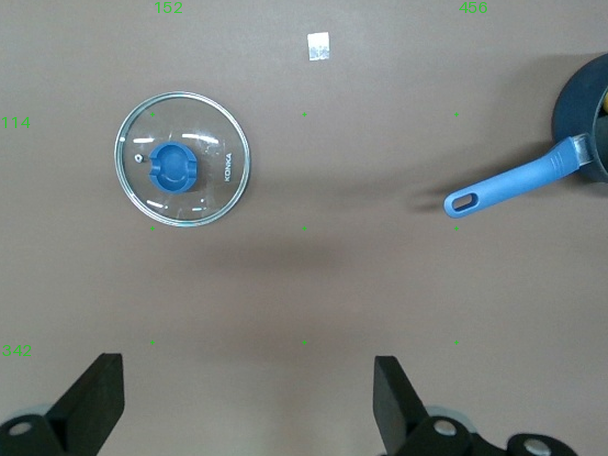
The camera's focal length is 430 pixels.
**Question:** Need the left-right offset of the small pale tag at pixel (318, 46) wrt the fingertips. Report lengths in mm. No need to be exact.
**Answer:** My estimate is 59 mm right.

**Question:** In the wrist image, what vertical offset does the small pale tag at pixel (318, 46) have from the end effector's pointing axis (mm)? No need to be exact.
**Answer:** Around 218 mm up, I think.

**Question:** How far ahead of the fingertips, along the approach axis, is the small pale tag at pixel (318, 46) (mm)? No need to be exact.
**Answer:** 364 mm forward.

